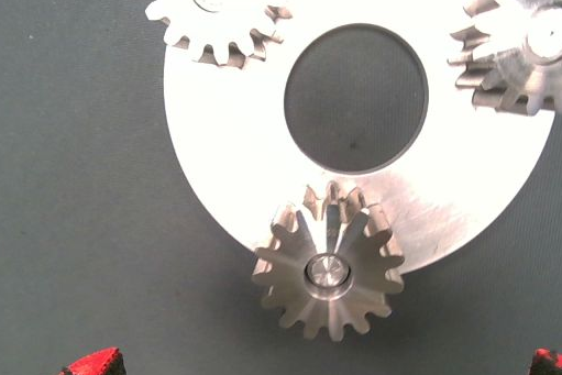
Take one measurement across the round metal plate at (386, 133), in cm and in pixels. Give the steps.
Real size ~ 13.3 cm
Edge pixels: (171, 133), (549, 133)
Size in pixels = 549 - 171 = 378 px
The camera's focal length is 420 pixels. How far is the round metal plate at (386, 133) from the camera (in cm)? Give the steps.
Distance = focal length * real size / size in pixels = 420 * 13.3 / 378 = 14.8 cm
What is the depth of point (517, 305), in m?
0.176
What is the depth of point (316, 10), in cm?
13.5
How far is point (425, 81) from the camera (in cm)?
14.4
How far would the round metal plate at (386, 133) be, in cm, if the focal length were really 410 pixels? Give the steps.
Distance = focal length * real size / size in pixels = 410 * 13.3 / 378 = 14.4 cm
